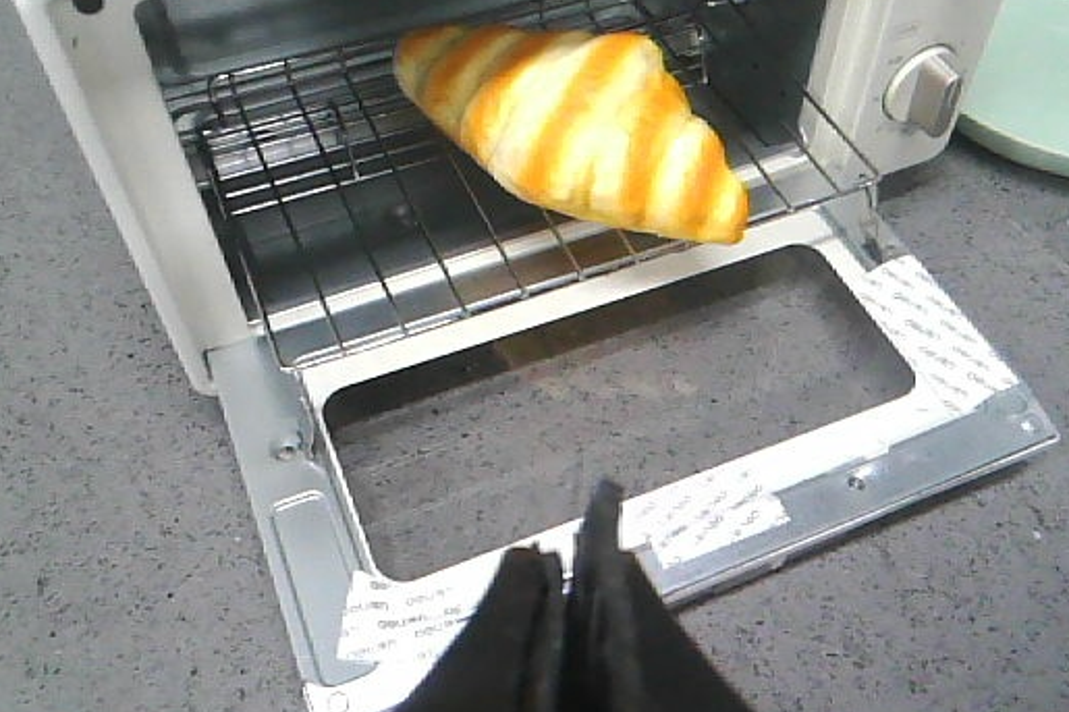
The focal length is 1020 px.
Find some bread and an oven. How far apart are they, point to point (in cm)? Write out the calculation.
Bread: at (576, 117), depth ~ 36.5 cm
Oven: at (393, 324), depth ~ 40.6 cm
Offset across the image ~ 10.2 cm
Depth offset = 40.6 - 36.5 = 4.1 cm
Distance = sqrt(offset across the image**2 + depth offset**2) = sqrt(10.2**2 + 4.1**2) = 11.0 cm
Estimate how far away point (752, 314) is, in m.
0.465
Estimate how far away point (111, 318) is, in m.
0.459
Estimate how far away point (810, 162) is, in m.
0.465
